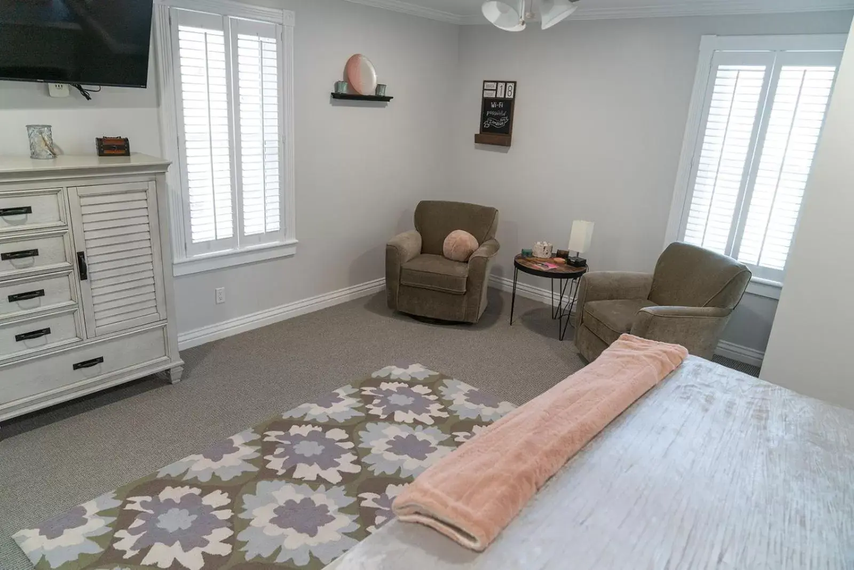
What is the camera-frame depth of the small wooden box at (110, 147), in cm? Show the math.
Edges: (96, 146), (129, 146)
Real span across the view: about 18.4 cm
Apparent span = 129 - 96 = 33 px
Focal length: about 560 px
Depth = focal length * real span / apparent span = 560 * 18.4 / 33 = 312.2 cm
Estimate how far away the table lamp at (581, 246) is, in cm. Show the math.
Edges: (583, 220), (575, 266)
Real span across the view: about 36.0 cm
Apparent span = sqrt((583 - 575)^2 + (266 - 220)^2) = 47 px
Depth = focal length * real span / apparent span = 560 * 36.0 / 47 = 428.9 cm
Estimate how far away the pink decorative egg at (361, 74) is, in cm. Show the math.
Edges: (361, 54), (361, 95)
Real span across the view: about 31.7 cm
Apparent span = 95 - 54 = 41 px
Depth = focal length * real span / apparent span = 560 * 31.7 / 41 = 433.0 cm
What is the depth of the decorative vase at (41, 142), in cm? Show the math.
Edges: (41, 124), (41, 159)
Real span across the view: about 17.4 cm
Apparent span = 159 - 124 = 35 px
Depth = focal length * real span / apparent span = 560 * 17.4 / 35 = 278.4 cm
